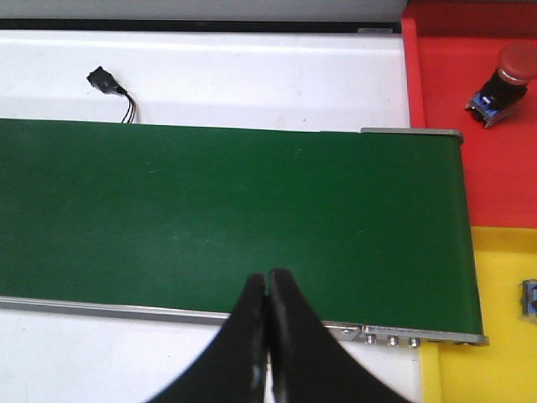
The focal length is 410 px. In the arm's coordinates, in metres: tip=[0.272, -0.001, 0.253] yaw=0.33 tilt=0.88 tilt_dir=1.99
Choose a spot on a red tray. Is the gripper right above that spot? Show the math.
Red tray: pixel (456, 39)
Where the gripper would land: (302, 370)
Offset right in the image ~ 0.182 m
Offset up in the image ~ 0.325 m
Image right, in the arm's axes = (cos(yaw), sin(yaw)) = (cos(0.33), sin(0.33)) = (0.946, 0.324)
Image up, in the arm's axes = (-sin(yaw), cos(yaw)) = (-0.324, 0.946)
Move = offset right * image right + offset up * image up = 0.182 * (0.946, 0.324) + 0.325 * (-0.324, 0.946) = (0.067, 0.366) m
Goal = tip + move = (0.272, -0.001) + (0.067, 0.366) = (0.339, 0.365) m
Distance to move = sqrt(0.067**2 + 0.366**2) = 0.372 m
Lined up (within 0.02 m)? 0.372 >= 0.02, so no
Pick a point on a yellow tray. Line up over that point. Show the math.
Yellow tray: pixel (497, 373)
Where the gripper would land: (302, 370)
Offset right in the image ~ 0.141 m
Offset up in the image ~ 0.000 m
Image right, in the arm's axes = (cos(yaw), sin(yaw)) = (cos(0.33), sin(0.33)) = (0.946, 0.324)
Image up, in the arm's axes = (-sin(yaw), cos(yaw)) = (-0.324, 0.946)
Move = offset right * image right + offset up * image up = 0.141 * (0.946, 0.324) + 0.000 * (-0.324, 0.946) = (0.133, 0.046) m
Goal = tip + move = (0.272, -0.001) + (0.133, 0.046) = (0.405, 0.045) m
Distance to move = sqrt(0.133**2 + 0.046**2) = 0.141 m
Already lined up (within 0.02 m)? 0.141 >= 0.02, so no
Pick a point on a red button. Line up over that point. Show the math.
Red button: pixel (517, 58)
Where the gripper would land: (302, 370)
Offset right in the image ~ 0.190 m
Offset up in the image ~ 0.227 m
Image right, in the arm's axes = (cos(yaw), sin(yaw)) = (cos(0.33), sin(0.33)) = (0.946, 0.324)
Image up, in the arm's axes = (-sin(yaw), cos(yaw)) = (-0.324, 0.946)
Move = offset right * image right + offset up * image up = 0.190 * (0.946, 0.324) + 0.227 * (-0.324, 0.946) = (0.106, 0.276) m
Goal = tip + move = (0.272, -0.001) + (0.106, 0.276) = (0.378, 0.275) m
Distance to move = sqrt(0.106**2 + 0.276**2) = 0.296 m
Already lined up (within 0.02 m)? 0.296 >= 0.02, so no
